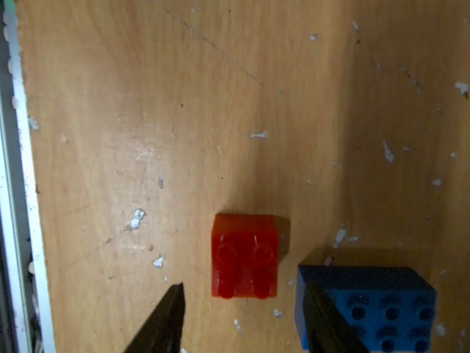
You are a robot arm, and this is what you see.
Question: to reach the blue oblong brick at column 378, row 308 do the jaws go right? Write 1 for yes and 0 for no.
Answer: 1

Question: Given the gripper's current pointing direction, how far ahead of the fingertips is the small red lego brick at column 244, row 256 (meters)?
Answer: 0.021 m

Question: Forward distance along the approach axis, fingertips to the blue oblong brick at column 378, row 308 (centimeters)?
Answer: 1.5 cm

